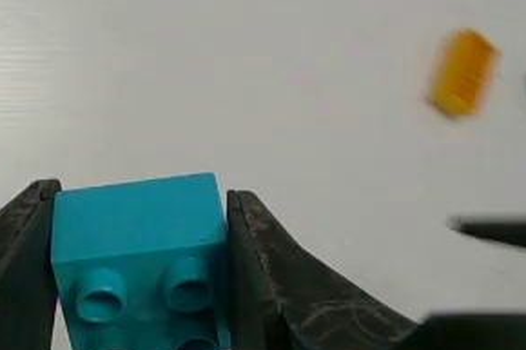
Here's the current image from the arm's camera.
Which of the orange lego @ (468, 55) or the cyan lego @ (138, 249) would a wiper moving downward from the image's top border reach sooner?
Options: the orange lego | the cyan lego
the orange lego
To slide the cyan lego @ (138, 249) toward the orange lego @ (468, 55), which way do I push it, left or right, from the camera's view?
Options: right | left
right
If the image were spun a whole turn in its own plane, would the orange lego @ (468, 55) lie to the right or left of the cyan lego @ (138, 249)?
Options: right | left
right
